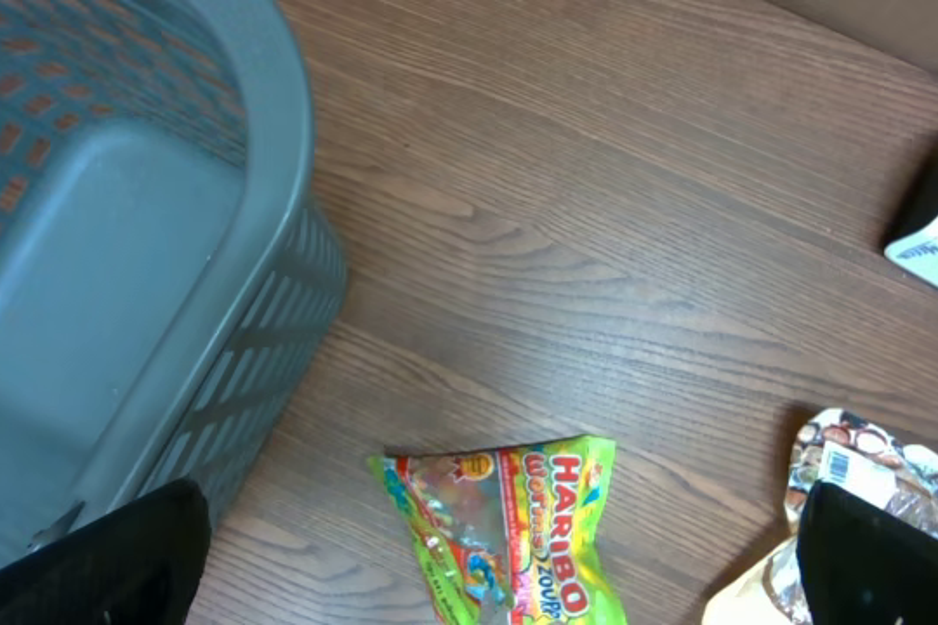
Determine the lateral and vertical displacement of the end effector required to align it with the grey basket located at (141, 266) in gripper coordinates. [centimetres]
left by 27.7 cm, down by 8.4 cm

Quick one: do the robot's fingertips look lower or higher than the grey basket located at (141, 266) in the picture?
lower

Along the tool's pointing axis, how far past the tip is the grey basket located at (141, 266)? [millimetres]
333 mm

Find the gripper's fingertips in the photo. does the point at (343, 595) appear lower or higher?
lower

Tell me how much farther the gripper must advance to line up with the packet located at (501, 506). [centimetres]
22.0 cm

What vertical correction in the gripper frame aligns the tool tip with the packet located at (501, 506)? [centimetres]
down by 21.7 cm

